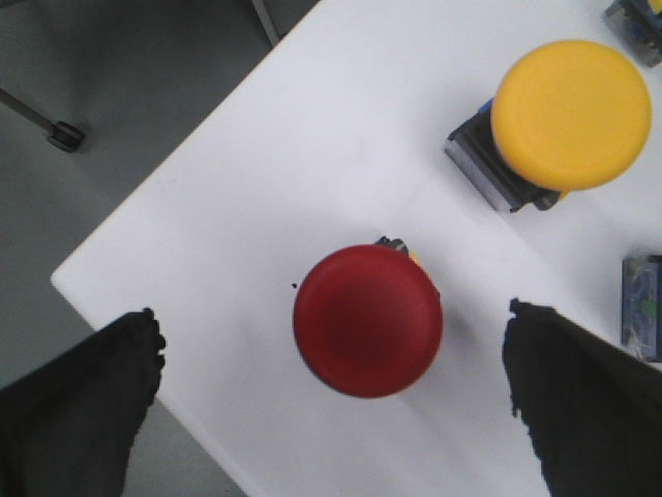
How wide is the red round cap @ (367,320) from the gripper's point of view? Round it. Roughly 4 cm.
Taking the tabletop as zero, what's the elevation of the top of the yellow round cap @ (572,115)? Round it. Its top is 8 cm up.
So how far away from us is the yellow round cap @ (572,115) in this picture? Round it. Estimated at 13 cm.
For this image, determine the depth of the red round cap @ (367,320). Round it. Looks like 13 cm.
